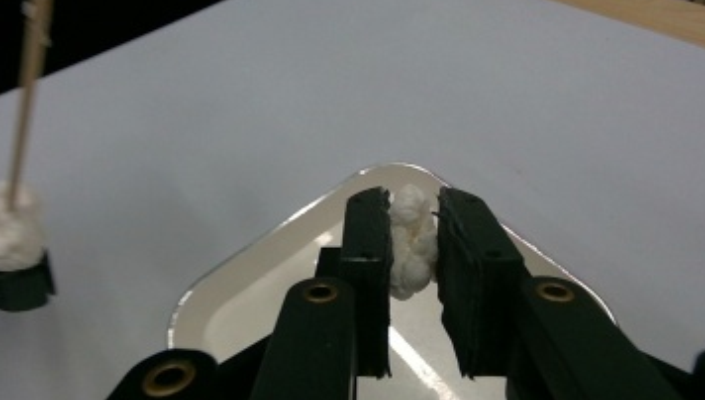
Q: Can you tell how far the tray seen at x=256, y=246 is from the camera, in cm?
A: 21.8
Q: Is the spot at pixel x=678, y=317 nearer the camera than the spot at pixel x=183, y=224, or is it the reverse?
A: spot at pixel x=678, y=317
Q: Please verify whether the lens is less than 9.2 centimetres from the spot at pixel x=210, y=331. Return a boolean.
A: false
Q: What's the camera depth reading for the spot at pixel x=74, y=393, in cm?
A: 20.4
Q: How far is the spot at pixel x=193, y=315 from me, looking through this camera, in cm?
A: 20.5
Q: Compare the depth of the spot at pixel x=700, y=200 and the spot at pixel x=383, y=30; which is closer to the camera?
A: spot at pixel x=700, y=200
